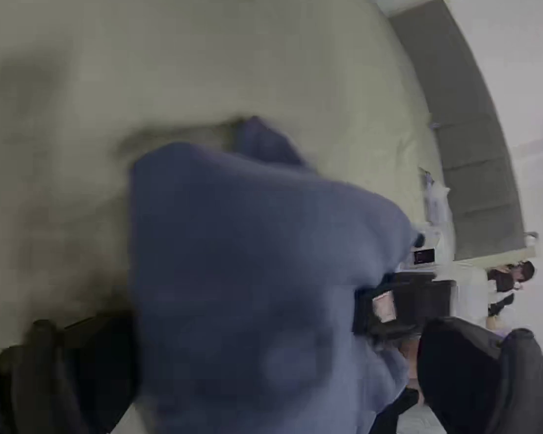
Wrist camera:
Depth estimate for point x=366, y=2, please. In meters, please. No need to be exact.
0.62 m
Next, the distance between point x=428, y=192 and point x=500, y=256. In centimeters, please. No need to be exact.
41 cm
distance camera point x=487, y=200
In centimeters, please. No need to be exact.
75 cm
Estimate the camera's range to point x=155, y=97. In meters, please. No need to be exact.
0.10 m
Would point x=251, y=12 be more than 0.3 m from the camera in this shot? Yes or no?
No
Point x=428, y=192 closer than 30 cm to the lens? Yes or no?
No
